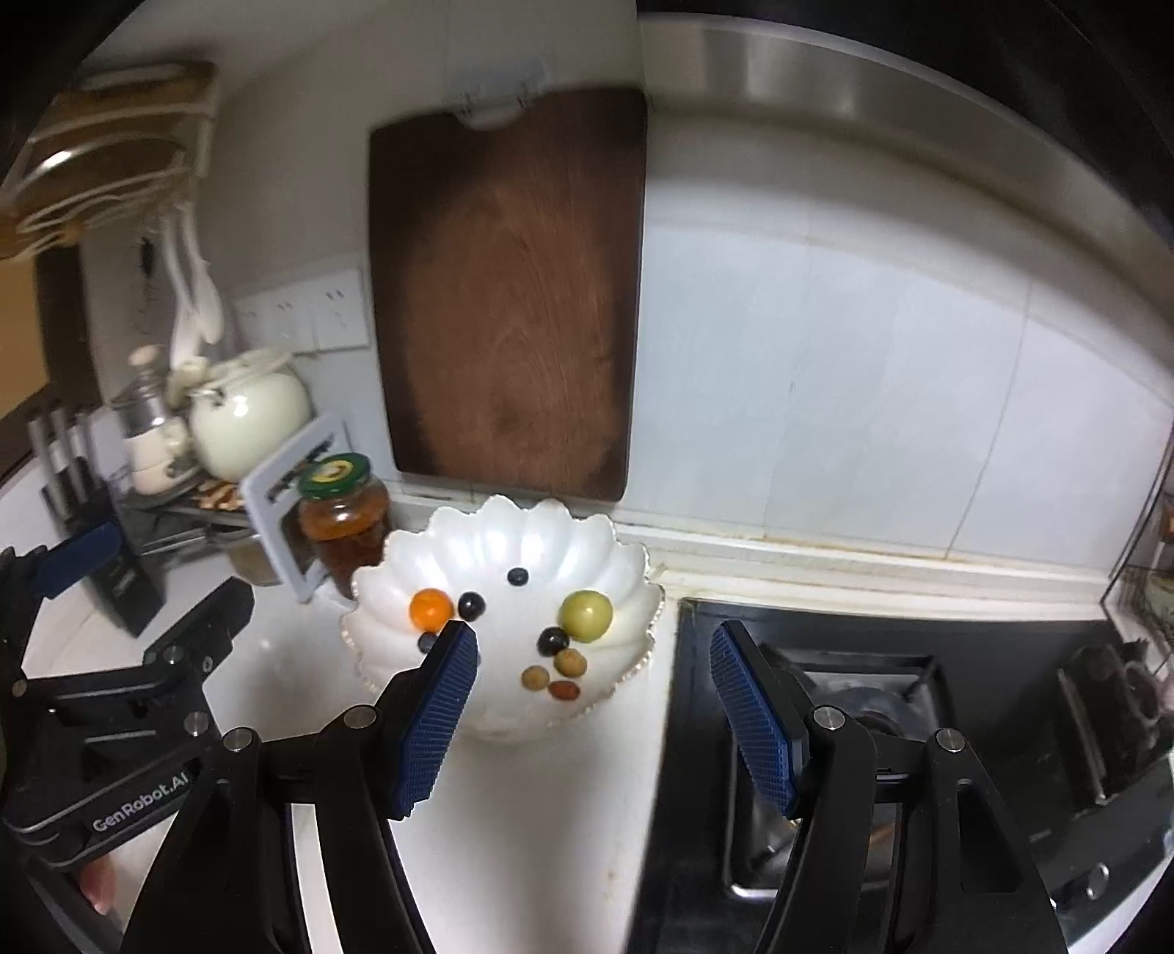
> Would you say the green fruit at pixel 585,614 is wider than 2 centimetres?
Yes.
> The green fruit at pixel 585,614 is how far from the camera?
38.5 centimetres.
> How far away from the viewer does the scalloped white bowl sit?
47.2 centimetres.
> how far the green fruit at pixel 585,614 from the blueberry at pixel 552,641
3.7 centimetres.
